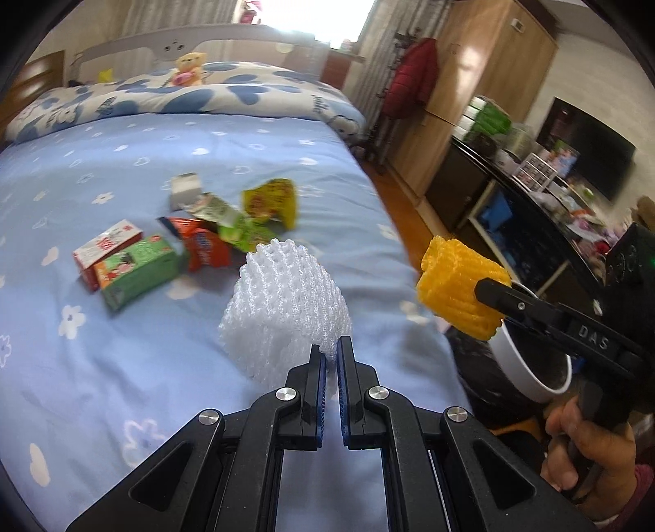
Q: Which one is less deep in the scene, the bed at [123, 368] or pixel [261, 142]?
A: The bed at [123, 368]
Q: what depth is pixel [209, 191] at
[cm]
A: 32 cm
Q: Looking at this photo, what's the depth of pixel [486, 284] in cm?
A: 16 cm
